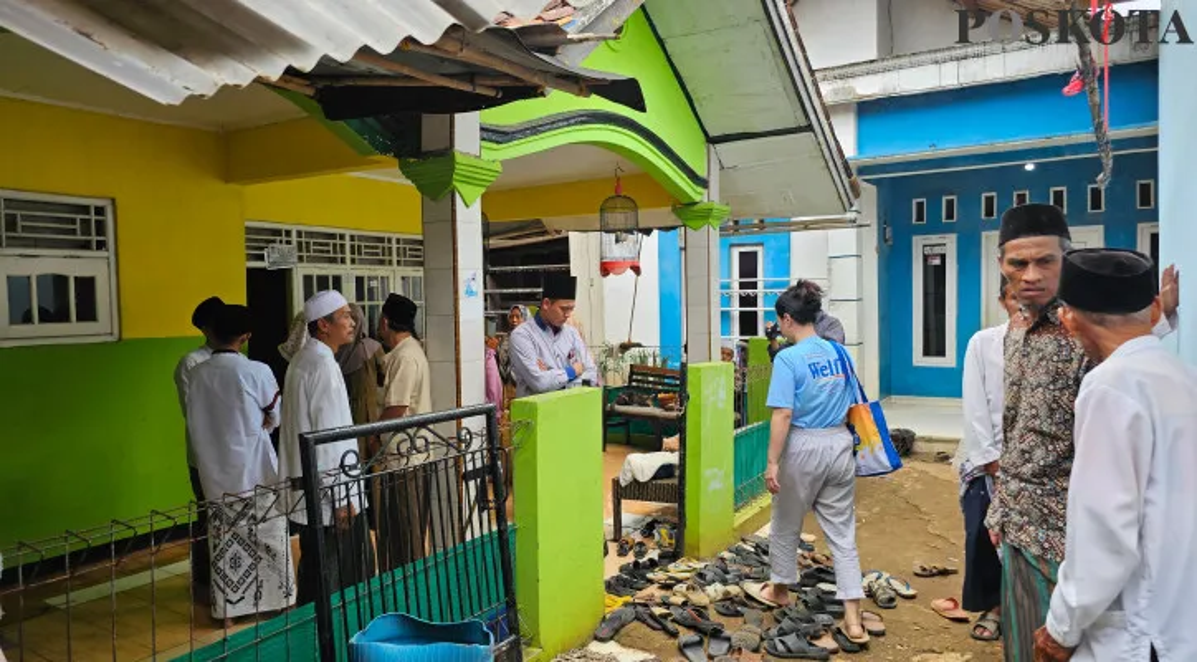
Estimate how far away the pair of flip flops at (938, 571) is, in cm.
564.5
